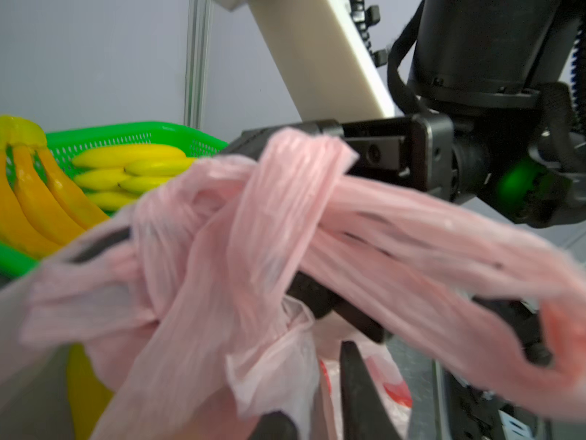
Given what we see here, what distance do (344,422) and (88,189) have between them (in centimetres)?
45.9

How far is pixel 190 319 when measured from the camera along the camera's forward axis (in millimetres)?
65

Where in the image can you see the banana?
[85,384]

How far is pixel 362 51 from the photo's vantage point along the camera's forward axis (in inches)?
3.04

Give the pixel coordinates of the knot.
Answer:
[230,213]

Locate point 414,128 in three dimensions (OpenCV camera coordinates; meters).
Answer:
(0.039, -0.027, 0.075)

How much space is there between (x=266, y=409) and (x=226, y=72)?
0.741 metres

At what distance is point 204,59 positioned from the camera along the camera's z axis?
66.4cm

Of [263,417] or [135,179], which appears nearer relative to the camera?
[263,417]

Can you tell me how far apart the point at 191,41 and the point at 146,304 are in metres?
0.748

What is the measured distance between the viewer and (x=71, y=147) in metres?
0.386

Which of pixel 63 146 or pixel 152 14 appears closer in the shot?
pixel 63 146

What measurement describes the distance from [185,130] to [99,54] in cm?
18.7

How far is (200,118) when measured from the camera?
74.3 centimetres

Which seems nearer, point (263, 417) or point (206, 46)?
point (263, 417)

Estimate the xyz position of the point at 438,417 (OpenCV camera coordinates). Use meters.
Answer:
(0.182, 0.229, 0.291)

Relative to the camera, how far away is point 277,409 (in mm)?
62

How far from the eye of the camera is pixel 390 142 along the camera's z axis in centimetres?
7.7

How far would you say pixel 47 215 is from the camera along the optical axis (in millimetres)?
332
